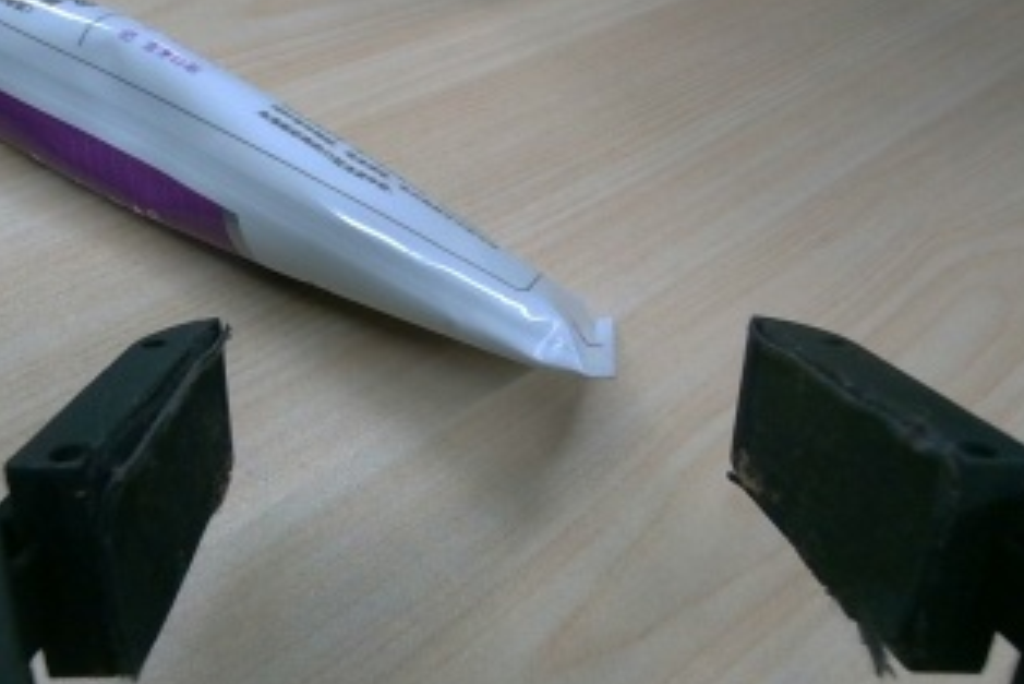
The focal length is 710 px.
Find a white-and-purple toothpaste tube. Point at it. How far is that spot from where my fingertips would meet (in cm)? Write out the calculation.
Where the fingertips would meet: pixel (489, 355), depth ≈ 11.4 cm
White-and-purple toothpaste tube: pixel (178, 139), depth ≈ 14.1 cm
Forward = object depth − fingertip depth = 14.1 − 11.4 = 2.7 cm
Right of the fingertips ≈ -6.0 cm
Down from the fingertips ≈ -4.1 cm
Straight-line distance = √(forward² + right² + down²) = √(2.7² + (-6.0)² + (-4.1)²) = 7.8 cm
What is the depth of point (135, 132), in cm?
14.5
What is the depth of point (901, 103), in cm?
22.1
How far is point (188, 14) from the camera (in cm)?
20.0
